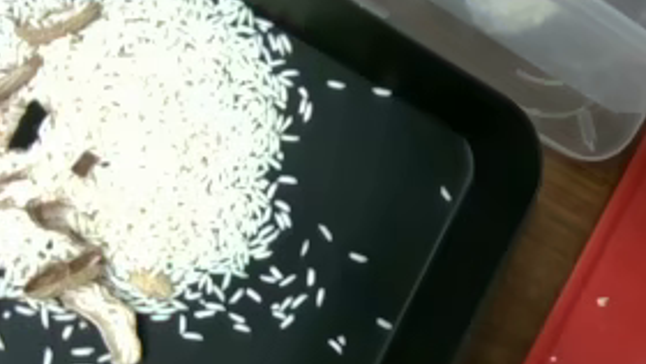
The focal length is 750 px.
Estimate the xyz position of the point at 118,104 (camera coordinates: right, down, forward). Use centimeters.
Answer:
(-6.4, -2.4, 26.2)

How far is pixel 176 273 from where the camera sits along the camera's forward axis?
0.27m

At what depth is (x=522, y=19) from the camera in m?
0.23

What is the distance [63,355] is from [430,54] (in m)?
0.16

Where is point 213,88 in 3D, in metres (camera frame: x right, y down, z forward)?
(-0.035, -0.031, 0.268)

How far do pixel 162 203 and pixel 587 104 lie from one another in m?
0.16

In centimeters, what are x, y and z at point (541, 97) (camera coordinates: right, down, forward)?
(8.5, -3.3, 28.5)

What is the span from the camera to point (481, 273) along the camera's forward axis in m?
0.26

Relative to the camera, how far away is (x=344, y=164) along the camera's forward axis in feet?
0.91

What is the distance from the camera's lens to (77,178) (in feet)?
0.85

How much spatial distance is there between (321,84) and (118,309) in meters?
0.10

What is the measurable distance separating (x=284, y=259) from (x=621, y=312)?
0.462 ft

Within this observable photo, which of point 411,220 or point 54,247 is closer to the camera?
point 54,247

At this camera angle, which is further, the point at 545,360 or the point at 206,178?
the point at 545,360

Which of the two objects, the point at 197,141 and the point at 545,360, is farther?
the point at 545,360

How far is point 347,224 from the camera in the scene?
10.92 inches

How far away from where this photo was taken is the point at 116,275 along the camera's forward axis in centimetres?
26.4

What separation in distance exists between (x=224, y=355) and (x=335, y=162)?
79mm

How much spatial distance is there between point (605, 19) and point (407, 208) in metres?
0.12

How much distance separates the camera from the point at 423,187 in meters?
0.28

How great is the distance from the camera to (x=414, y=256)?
28.2 cm
